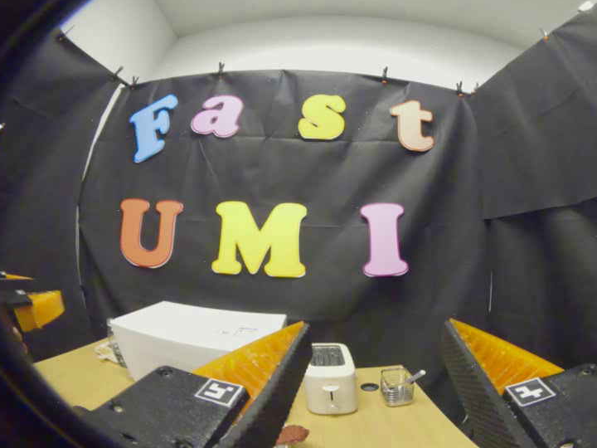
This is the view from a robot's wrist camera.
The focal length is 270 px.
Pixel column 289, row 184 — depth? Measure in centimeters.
102.2 cm
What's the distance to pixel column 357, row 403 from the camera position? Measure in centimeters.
51.8 cm
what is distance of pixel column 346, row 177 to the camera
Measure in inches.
39.3 in
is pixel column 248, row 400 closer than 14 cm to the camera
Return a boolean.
true
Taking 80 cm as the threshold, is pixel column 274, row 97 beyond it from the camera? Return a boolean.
true
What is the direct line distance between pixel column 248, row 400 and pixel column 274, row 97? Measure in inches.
48.5 in
